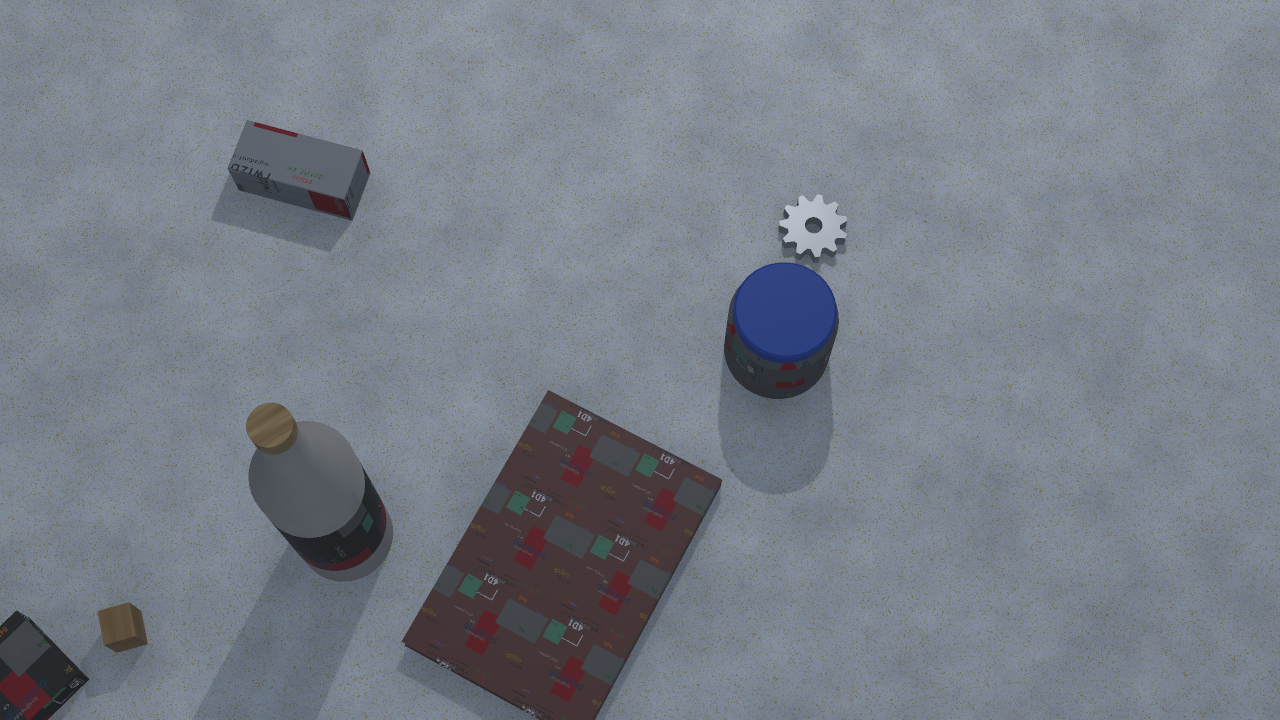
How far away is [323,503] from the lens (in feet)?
3.919

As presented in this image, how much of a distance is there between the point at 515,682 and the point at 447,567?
0.105m

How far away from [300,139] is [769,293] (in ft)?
1.378

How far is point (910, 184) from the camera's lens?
1.492 meters

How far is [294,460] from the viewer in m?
1.142

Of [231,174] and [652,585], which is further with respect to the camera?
[231,174]

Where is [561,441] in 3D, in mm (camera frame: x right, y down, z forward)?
(-63, 65, 1398)

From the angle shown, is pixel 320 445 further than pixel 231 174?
No

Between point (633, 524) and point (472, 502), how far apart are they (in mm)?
133

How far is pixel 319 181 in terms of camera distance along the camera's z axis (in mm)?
1445

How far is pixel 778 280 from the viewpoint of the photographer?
135.8cm

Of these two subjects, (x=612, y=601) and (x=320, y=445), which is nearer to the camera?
(x=320, y=445)

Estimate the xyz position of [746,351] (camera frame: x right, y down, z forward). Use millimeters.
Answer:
(83, -7, 1357)

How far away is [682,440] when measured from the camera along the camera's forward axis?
55.81 inches

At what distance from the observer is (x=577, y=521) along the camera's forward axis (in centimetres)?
137.6

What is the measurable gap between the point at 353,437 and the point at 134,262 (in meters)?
0.247

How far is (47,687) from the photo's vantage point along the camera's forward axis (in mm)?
1322
